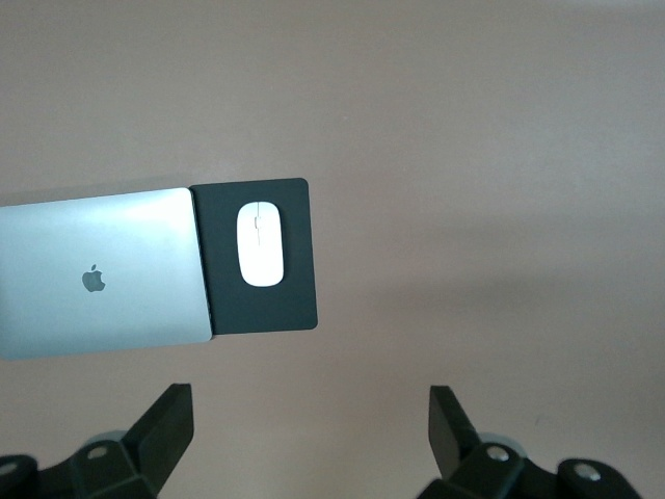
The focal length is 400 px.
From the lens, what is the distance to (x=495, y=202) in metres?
0.54

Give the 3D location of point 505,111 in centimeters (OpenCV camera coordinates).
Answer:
(22.2, -18.6, 52.4)

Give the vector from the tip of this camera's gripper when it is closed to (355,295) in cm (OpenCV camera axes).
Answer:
(3.8, -0.4, 39.5)

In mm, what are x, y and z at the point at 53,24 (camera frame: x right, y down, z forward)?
(-360, -293, 511)

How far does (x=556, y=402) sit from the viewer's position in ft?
1.91

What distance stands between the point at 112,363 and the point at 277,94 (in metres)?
0.44

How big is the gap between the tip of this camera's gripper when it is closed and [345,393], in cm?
43.9

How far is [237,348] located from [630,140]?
23.71 inches

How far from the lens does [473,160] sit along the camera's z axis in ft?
1.75

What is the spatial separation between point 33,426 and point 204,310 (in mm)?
320

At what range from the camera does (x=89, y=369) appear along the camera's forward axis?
0.57 meters

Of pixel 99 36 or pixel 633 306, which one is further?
pixel 633 306

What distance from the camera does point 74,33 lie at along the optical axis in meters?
0.51

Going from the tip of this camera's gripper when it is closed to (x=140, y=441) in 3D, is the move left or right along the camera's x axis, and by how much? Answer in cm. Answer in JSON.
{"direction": "left", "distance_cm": 4.5}

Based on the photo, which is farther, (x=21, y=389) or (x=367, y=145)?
(x=21, y=389)

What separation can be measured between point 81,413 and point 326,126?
1.780ft

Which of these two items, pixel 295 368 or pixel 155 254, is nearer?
pixel 155 254

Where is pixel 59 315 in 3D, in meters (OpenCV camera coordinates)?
(-0.382, 0.085, 0.552)

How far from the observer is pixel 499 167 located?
0.53m

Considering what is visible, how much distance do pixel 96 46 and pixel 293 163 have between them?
29.4 cm

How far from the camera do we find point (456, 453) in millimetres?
118

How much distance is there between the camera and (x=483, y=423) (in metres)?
0.59

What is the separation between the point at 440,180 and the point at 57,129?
20.17 inches

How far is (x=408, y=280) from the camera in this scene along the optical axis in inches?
21.88

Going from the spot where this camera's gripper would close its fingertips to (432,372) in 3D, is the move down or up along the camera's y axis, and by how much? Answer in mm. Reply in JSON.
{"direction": "down", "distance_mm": 108}
